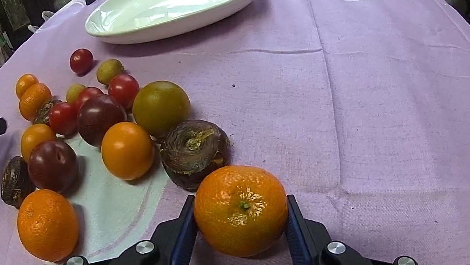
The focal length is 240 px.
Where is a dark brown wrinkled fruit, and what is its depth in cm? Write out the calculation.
Position in the image: (195, 148)
Edges: (167, 173), (221, 129)
Span in the image = √((221 − 167)² + (173 − 129)²) = 70 px
Real span ≈ 3.9 cm
Distance from the camera = focal length × real span / span in the image = 240 × 3.9 / 70 = 13.4 cm
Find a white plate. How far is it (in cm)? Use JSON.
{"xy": [184, 0], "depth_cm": 30.3}
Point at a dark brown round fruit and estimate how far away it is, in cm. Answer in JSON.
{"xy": [99, 112], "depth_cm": 14.6}
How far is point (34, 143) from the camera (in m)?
0.142
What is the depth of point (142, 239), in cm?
12.3
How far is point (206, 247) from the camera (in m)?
0.117
